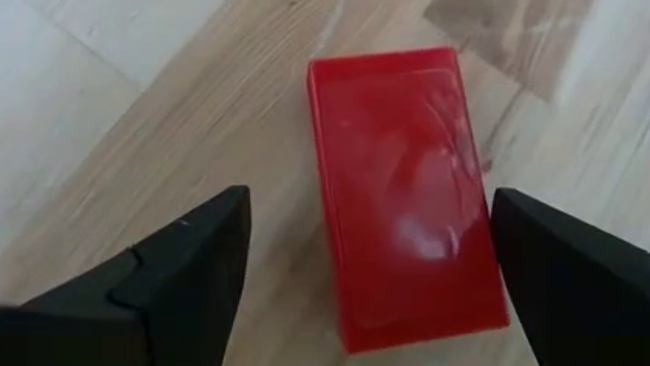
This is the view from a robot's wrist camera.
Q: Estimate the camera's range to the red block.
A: 4.2 in.
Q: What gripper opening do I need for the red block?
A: 1.4 in.
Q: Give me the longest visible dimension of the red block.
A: 2.4 in.
